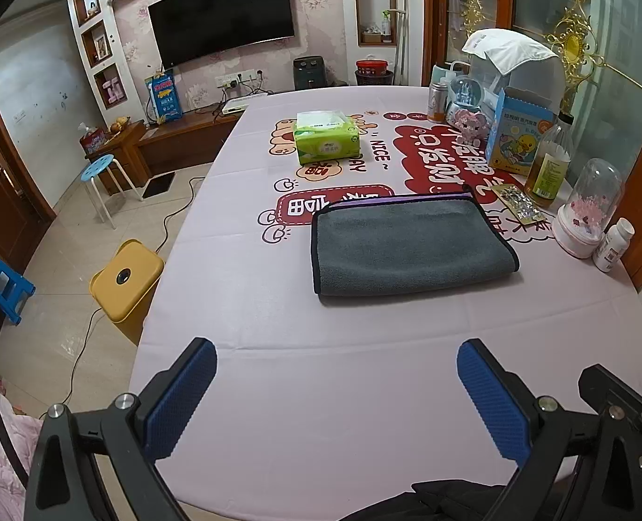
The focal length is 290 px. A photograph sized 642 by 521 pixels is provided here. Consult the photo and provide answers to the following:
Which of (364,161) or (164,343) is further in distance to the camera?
(364,161)

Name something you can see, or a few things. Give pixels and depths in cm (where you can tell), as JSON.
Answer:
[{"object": "grey towel", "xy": [411, 244], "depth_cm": 41.4}, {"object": "white pill bottle", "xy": [613, 244]}, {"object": "green tissue pack", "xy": [326, 137], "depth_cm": 55.3}, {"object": "foil strip", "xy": [518, 204], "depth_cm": 45.2}, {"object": "glass dome", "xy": [588, 209]}, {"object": "box", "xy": [516, 134], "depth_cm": 45.9}]

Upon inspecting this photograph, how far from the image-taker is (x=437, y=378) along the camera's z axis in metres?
0.297

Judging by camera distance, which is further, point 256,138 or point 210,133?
point 210,133

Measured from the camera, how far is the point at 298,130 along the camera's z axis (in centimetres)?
57.2

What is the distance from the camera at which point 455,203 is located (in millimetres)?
459

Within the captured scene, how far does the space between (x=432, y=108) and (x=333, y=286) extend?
615mm

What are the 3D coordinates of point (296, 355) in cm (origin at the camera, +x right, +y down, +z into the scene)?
(-3.0, 11.6, 33.9)

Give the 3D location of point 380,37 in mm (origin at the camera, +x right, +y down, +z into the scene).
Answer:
(422, -1662, 1635)

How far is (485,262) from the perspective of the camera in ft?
1.183

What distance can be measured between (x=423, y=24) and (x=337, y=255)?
70.53 inches

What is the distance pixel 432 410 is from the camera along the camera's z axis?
275 millimetres

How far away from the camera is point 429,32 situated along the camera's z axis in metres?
1.199

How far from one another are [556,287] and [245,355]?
1.559 feet

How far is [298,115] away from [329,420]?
0.600 metres

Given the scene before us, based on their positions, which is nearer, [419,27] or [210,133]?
[419,27]

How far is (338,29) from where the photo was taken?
5.350 ft

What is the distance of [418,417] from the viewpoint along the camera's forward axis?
27.2cm
